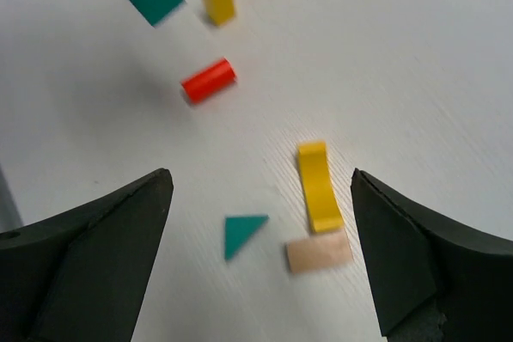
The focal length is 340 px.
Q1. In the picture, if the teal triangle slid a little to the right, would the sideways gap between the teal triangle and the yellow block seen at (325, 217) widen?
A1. no

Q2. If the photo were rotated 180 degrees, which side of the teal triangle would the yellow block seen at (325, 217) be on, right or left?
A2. left

